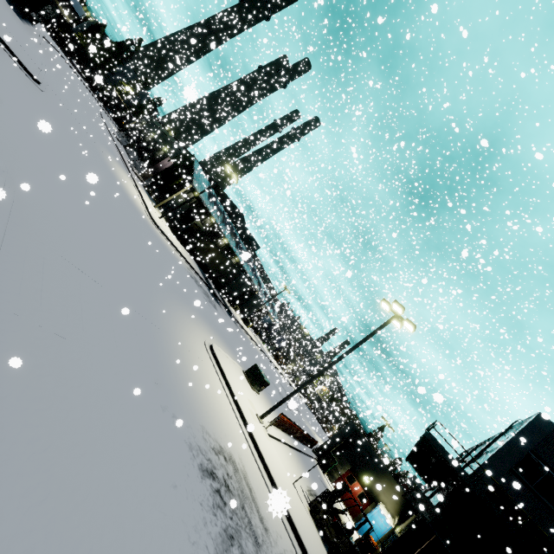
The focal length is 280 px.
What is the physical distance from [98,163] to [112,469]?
2195cm

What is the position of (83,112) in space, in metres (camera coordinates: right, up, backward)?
(-21.13, 17.91, -30.25)

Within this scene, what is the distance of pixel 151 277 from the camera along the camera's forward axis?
47.0 feet

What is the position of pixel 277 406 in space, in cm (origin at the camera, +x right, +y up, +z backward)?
(2, -710, -1520)

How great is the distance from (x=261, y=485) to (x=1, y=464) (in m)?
9.40

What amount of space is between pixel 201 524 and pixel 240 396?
8.73 meters

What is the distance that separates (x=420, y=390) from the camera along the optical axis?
21.1ft

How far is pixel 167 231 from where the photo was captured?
99.8 feet

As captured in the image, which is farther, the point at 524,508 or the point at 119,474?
the point at 524,508

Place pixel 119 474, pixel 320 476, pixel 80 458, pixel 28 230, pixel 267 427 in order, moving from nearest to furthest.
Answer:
1. pixel 80 458
2. pixel 119 474
3. pixel 28 230
4. pixel 267 427
5. pixel 320 476

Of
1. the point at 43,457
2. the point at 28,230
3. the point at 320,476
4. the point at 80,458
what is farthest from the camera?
the point at 320,476

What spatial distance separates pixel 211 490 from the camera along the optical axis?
23.1 ft

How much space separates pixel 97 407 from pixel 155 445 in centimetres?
168

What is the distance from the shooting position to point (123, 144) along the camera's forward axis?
5056 cm

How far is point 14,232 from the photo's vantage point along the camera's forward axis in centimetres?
623

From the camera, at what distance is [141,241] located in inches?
677

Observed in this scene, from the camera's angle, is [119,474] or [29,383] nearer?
[29,383]

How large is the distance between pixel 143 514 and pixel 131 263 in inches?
400

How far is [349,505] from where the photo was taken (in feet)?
81.5

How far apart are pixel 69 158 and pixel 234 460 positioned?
16.0 metres

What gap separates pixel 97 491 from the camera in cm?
417

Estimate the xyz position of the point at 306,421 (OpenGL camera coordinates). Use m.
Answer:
(4.92, -23.76, -45.66)
